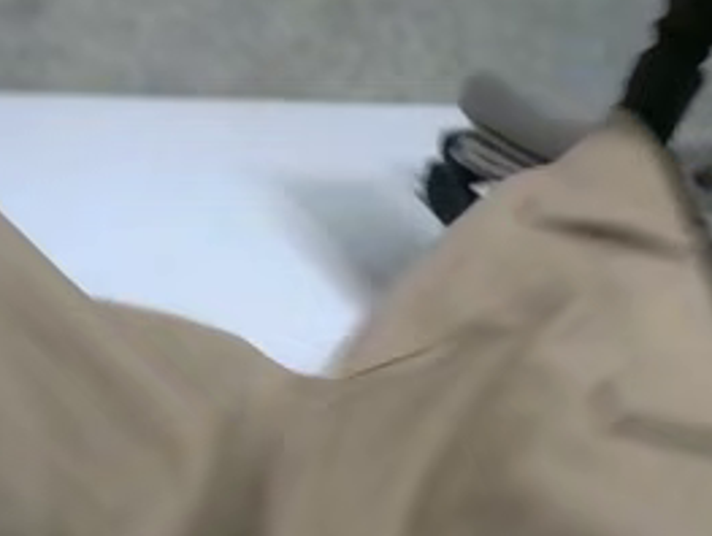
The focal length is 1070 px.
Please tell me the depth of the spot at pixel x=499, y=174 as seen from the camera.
approx. 63.9 cm
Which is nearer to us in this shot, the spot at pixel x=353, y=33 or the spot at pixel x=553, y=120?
the spot at pixel x=553, y=120
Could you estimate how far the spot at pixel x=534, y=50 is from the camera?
approx. 102.3 cm
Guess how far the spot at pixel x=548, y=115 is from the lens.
approx. 61.8 cm
